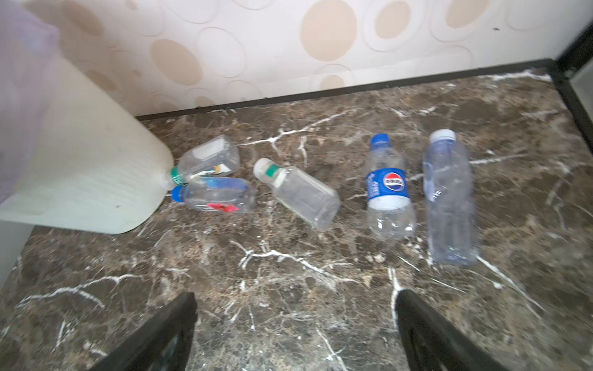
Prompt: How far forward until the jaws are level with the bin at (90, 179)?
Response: I'd say 22.7 cm.

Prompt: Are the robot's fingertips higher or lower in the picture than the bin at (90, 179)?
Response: The robot's fingertips are lower in the picture.

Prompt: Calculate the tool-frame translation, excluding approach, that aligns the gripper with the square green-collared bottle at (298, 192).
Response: You'd move 0.7 cm right and 6.8 cm down.

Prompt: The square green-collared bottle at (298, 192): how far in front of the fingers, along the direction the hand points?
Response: It's 21.6 cm.

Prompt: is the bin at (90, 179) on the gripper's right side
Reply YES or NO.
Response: NO

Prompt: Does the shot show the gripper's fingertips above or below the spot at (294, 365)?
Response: The gripper's fingertips appear above the spot at (294, 365) in the shot.

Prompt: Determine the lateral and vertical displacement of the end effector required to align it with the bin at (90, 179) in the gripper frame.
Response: Move the gripper 31.2 cm left and 5.1 cm down.

